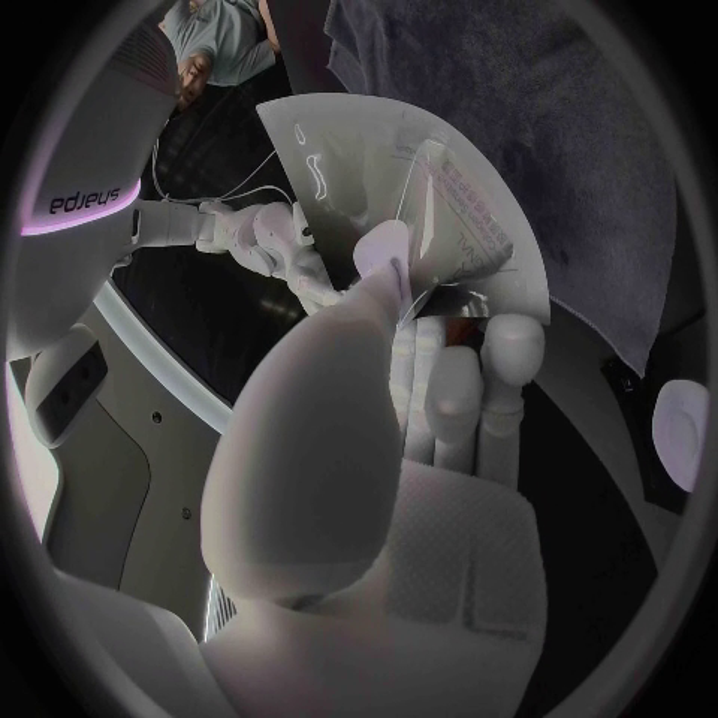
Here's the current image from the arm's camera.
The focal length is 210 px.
What's the range from the camera to the point at <247, 370>?
A: 4.45 m
B: 2.54 m
C: 1.44 m
D: 7.82 m
-> C
What's the range from the camera to the point at <265, 295>?
A: 1.26 m
B: 2.53 m
-> A
What's the range from the camera to the point at <199, 461>?
A: 1.16 m
B: 0.78 m
-> A
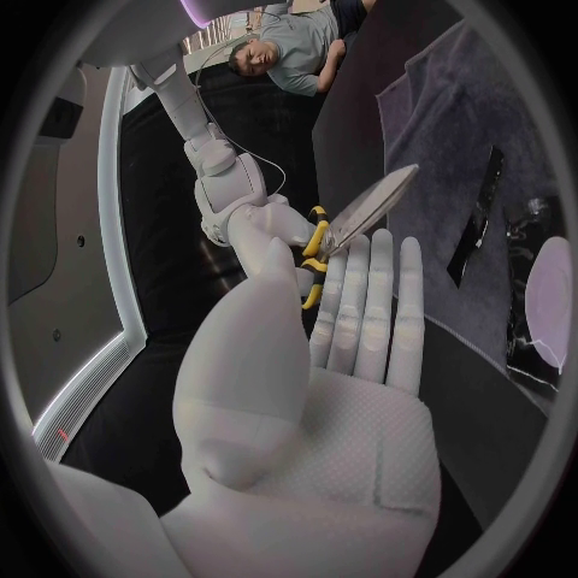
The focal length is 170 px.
What's the range from the camera to the point at <178, 298>?
A: 0.75 m
B: 1.25 m
C: 2.09 m
-> B
What's the range from the camera to the point at <259, 114>?
A: 2.12 m
B: 0.97 m
-> B
What's the range from the camera to the point at <152, 328>?
A: 1.26 m
B: 0.65 m
-> A
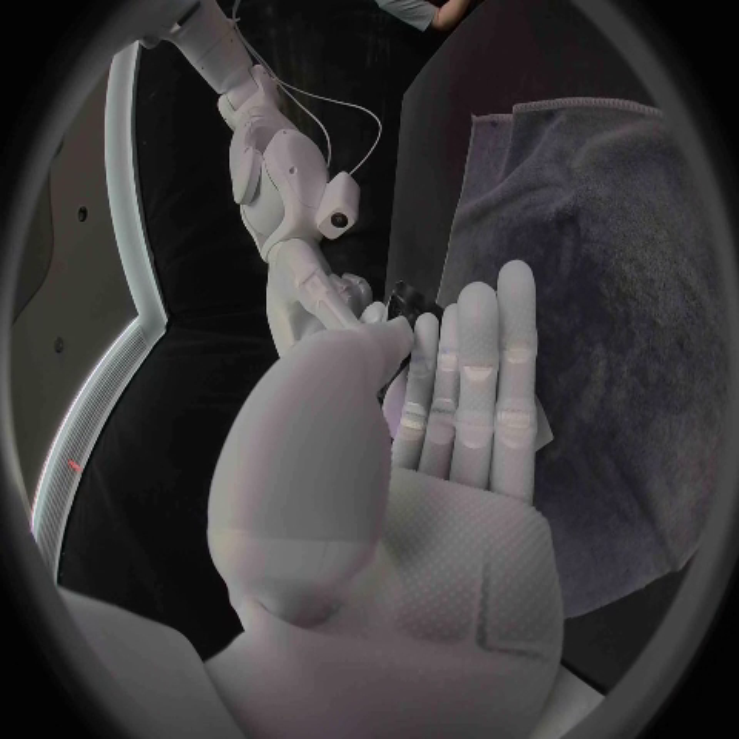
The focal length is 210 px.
What's the range from the camera to the point at <491, 160>?
A: 0.23 m
B: 0.14 m
-> B
What's the range from the camera to the point at <427, 188>?
A: 0.67 m
B: 3.10 m
C: 1.44 m
D: 0.31 m
-> D
What's the range from the camera to the point at <257, 273>?
A: 2.67 m
B: 1.23 m
-> B
